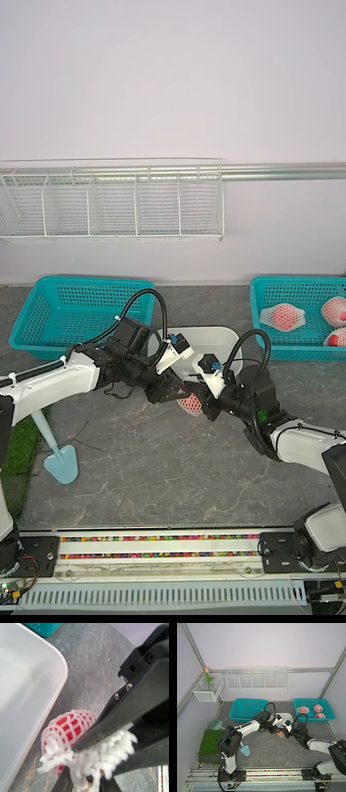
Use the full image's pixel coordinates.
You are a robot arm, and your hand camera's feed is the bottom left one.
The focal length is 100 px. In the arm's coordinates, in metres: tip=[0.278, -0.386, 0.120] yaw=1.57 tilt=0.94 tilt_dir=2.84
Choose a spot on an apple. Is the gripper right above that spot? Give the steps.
Apple: pixel (70, 729)
Where the gripper would land: (63, 761)
Gap right in the image ≈ -0.019 m (measured in the arm's xy plane; from this camera angle, the point appears right of the landing spot)
Gap up in the image ≈ 0.027 m
Image right, in the arm's axes = (cos(yaw), sin(yaw)) = (cos(1.57), sin(1.57)) = (0.001, 1.000)
Image up, in the arm's axes = (-sin(yaw), cos(yaw)) = (-1.000, 0.001)
Move = gap right × image right + gap up × image up = -0.019 × (0.001, 1.000) + 0.027 × (-1.000, 0.001) = (-0.027, -0.019) m
New position = tip + move = (0.278, -0.386) + (-0.027, -0.019) = (0.251, -0.405) m
Length of the move = √((-0.027)² + (-0.019)²) = 0.033 m
Lined up (within 0.02 m)? 0.033 ≥ 0.02, so no
